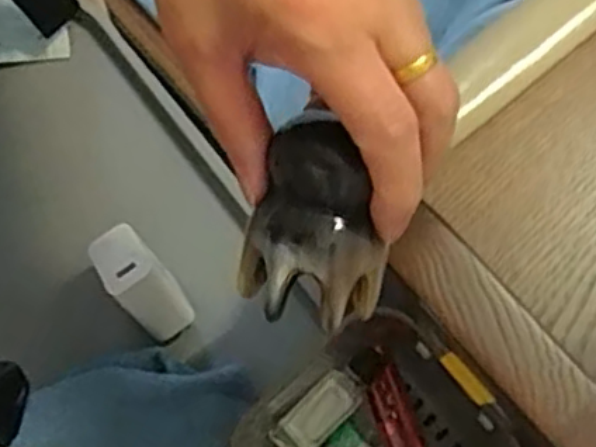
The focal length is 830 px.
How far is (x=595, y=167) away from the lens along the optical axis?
0.356 metres

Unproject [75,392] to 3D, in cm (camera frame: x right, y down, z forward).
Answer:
(-12.1, 9.2, 46.3)

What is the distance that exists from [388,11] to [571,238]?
159mm

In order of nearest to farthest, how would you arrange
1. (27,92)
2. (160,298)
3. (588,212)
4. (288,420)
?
(588,212)
(288,420)
(160,298)
(27,92)

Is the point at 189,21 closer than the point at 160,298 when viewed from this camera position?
Yes

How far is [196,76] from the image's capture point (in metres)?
0.260

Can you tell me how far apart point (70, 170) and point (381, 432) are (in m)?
0.287

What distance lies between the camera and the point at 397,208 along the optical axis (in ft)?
0.813

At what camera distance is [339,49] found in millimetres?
230

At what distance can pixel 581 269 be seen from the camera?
34.9 cm

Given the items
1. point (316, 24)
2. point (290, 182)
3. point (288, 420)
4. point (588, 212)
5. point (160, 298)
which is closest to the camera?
point (316, 24)

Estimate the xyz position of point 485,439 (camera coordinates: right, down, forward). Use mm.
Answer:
(91, 104, 400)

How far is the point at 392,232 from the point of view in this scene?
257mm

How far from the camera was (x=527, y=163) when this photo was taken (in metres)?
0.361

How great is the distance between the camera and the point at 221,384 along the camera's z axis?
1.550 feet

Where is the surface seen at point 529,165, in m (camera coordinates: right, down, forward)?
(0.101, -0.026, 0.360)

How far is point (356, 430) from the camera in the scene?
1.342 feet

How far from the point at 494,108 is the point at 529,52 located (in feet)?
0.110

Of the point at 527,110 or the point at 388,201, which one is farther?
the point at 527,110

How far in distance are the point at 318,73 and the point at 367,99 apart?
0.016 m

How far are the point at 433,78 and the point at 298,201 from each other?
5.7cm

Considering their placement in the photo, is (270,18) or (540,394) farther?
(540,394)

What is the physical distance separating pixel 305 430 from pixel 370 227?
0.581 ft
